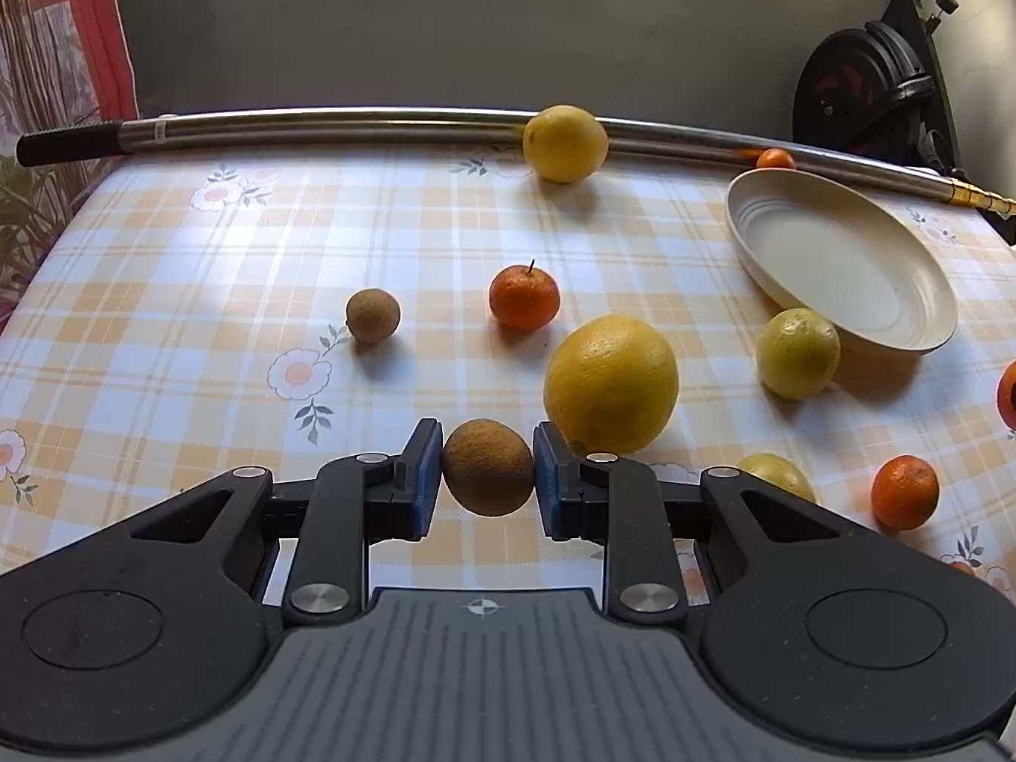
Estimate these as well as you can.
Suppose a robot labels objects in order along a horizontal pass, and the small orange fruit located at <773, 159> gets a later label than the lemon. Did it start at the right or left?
Left.
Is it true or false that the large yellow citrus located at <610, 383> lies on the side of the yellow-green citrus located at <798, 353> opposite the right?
True.
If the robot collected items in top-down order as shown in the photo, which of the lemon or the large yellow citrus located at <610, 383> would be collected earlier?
The lemon.
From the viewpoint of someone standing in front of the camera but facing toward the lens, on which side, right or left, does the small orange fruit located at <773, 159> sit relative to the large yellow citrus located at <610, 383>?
Left.
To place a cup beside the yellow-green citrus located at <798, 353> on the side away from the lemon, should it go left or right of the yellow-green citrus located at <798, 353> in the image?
Right.
